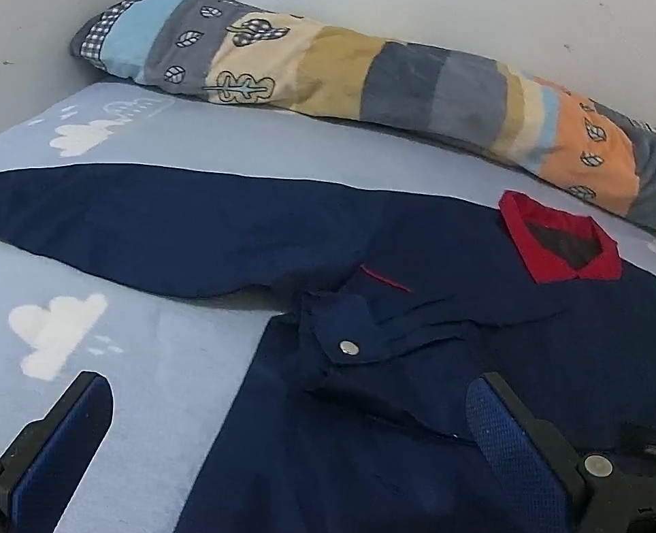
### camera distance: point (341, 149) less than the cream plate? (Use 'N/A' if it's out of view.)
N/A

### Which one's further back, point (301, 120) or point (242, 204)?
point (301, 120)

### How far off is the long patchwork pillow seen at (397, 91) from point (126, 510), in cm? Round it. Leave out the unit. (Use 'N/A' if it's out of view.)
61

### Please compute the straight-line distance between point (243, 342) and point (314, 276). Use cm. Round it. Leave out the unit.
8

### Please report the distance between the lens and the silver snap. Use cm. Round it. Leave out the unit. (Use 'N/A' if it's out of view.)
30

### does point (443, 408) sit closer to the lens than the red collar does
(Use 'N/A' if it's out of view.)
Yes.

